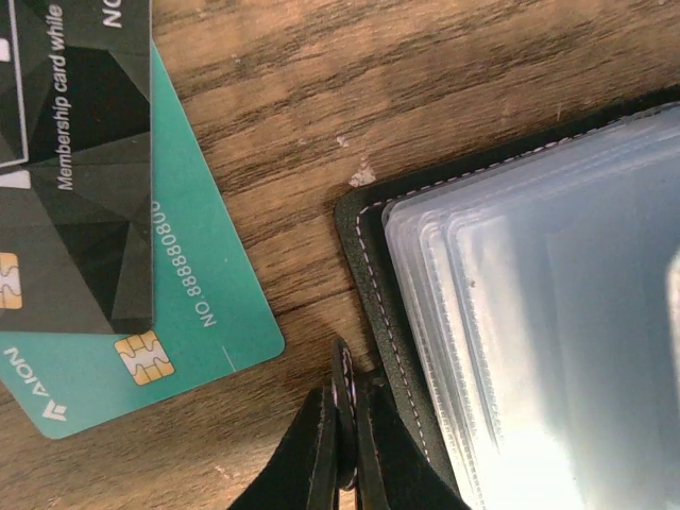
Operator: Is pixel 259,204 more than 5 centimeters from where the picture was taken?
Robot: yes
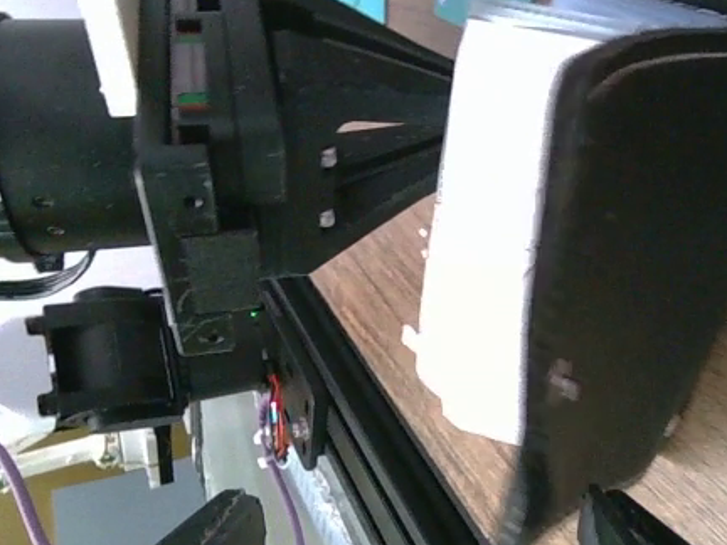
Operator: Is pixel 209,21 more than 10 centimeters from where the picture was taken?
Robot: yes
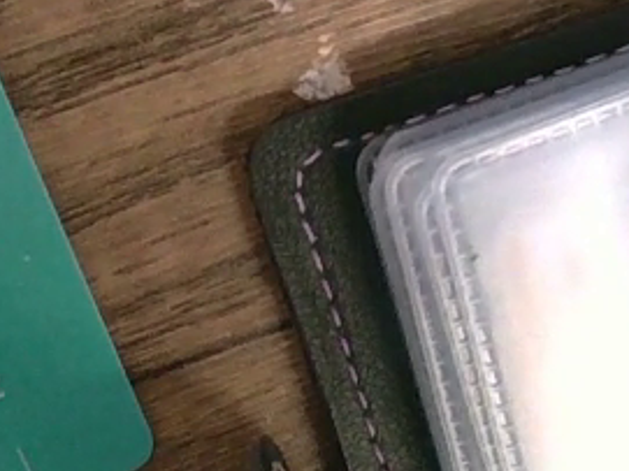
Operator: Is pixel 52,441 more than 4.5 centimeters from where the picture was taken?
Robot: yes
